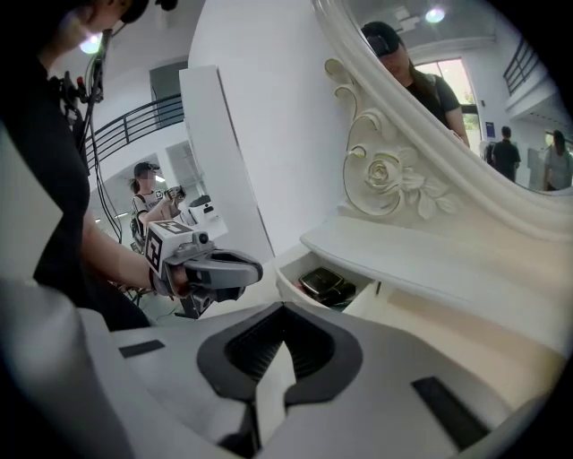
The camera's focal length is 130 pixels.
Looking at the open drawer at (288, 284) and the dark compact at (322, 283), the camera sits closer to the open drawer.
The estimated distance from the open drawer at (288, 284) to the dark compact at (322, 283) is 3.1 in.
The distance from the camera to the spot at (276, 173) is 21.0 in.
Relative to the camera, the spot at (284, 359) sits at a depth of 6.3 in.
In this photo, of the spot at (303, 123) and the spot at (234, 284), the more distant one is the spot at (303, 123).
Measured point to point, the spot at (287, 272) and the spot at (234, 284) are 4.5 in apart.
